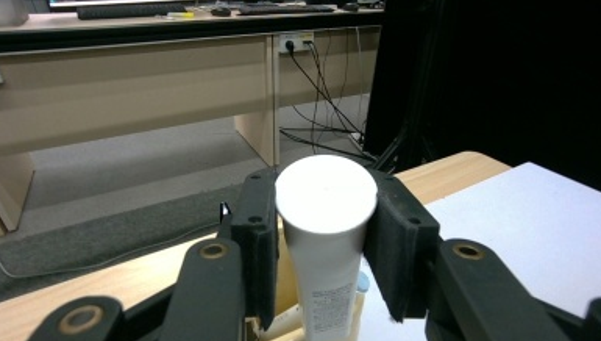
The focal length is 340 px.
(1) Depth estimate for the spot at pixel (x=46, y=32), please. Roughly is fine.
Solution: Approximately 827 mm.
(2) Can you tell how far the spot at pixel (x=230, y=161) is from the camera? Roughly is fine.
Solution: I'd say 1933 mm.
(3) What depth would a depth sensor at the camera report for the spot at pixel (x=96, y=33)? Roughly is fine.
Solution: Maybe 884 mm.
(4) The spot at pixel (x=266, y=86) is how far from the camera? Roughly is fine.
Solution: About 1626 mm from the camera.
